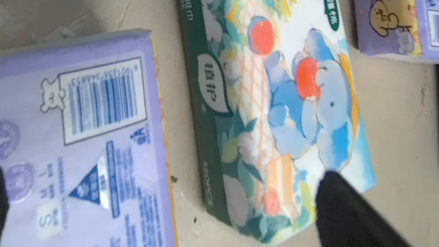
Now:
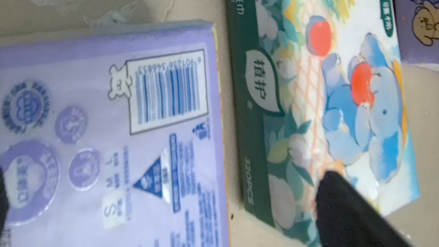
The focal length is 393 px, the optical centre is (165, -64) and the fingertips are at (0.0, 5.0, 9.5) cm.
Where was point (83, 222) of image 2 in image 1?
[17, 234]
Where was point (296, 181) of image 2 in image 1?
[246, 178]
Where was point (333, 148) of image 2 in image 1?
[280, 143]
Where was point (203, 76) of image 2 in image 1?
[140, 83]
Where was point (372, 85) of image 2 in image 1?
[317, 79]
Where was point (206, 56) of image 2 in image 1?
[142, 63]
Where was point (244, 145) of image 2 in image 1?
[201, 148]
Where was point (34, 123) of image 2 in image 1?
out of view
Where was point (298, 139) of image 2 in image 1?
[246, 137]
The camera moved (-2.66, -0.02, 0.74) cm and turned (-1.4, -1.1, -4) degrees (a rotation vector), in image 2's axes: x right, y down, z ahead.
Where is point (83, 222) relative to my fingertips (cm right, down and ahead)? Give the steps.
In image 1: (17, 234)
Lens distortion: small
With the camera's turn undone = (17, 234) rotated by (1.4, 1.1, 4) degrees = (9, 207)
Disparity in x = 9 − 83 = -74 px
Pixels from centre = 9 − 165 = -156 px
Depth = (focal length × move right − pixels from centre × move ahead) ÷ disparity = (393 × (-2.66) − (-156) × 0.74) ÷ (-74) = (-1045.38 − (-115.44)) ÷ (-74) = -929.94 ÷ (-74) = 12.6 cm
Right of the camera ≈ -2.6 cm
Down from the camera ≈ 8.6 cm
From the fingertips = (right, down, depth) − fingertips = (-2.6, 8.6, 12.6) − (0.0, 5.0, 9.5) = (-2.6, 3.6, 3.1) cm
Between the fingers? no
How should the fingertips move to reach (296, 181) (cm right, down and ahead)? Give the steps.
In image 1: (246, 178)
Lens distortion: small
With the camera's turn undone = (246, 178) rotated by (1.4, 1.1, 4) degrees = (236, 171)
Disparity in x = 236 − 296 = -60 px
Pixels from centre = 236 − 165 = 71 px
Depth = (focal length × move right − pixels from centre × move ahead) ÷ disparity = (393 × (-2.66) − 71 × 0.74) ÷ (-60) = (-1045.38 − 52.54) ÷ (-60) = -1097.92 ÷ (-60) = 18.3 cm
Right of the camera ≈ 6.1 cm
Down from the camera ≈ 10.7 cm
From the fingertips = (right, down, depth) − fingertips = (6.1, 10.7, 18.3) − (0.0, 5.0, 9.5) = (6.1, 5.7, 8.8) cm
Between the fingers? no
